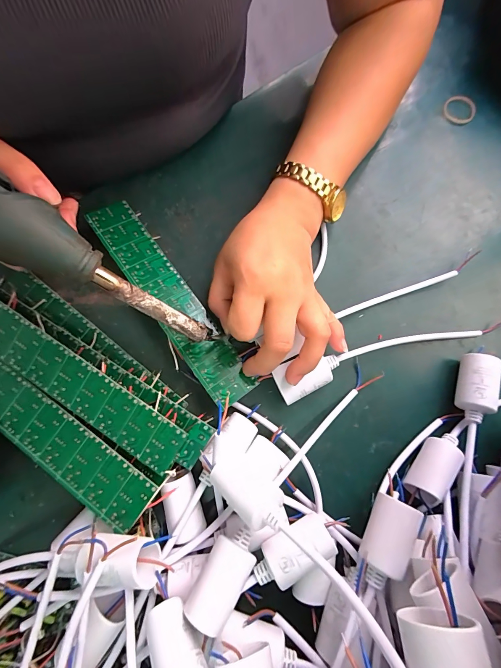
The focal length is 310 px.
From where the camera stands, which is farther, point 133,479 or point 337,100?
point 337,100

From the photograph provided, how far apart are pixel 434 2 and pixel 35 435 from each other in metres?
0.463

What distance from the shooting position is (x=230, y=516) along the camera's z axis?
228 mm

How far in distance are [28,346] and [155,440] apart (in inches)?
4.53

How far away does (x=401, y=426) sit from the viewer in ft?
0.865

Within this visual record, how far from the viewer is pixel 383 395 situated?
269 millimetres

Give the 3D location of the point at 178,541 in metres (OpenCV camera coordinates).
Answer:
(-0.050, 0.144, 0.218)

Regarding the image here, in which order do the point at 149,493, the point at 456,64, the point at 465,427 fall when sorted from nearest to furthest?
the point at 149,493 < the point at 465,427 < the point at 456,64

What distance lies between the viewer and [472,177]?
317 mm

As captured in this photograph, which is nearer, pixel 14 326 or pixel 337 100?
pixel 14 326

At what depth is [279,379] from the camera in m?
0.248

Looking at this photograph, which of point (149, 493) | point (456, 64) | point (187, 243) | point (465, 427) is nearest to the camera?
point (149, 493)

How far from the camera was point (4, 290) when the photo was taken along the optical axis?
0.816 feet

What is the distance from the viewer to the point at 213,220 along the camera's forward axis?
0.982ft

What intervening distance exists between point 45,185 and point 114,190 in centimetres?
9.4

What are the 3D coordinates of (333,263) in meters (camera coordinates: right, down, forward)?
(0.077, -0.066, 0.291)

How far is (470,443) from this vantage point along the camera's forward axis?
242mm

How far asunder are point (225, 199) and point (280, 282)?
0.138 meters

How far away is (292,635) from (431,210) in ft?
1.190

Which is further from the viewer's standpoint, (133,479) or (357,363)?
(357,363)

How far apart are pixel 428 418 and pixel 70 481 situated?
28.0 centimetres

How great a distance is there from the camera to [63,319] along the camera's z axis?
0.260m

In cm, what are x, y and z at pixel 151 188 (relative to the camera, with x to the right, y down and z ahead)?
(-9.4, -13.9, 30.1)
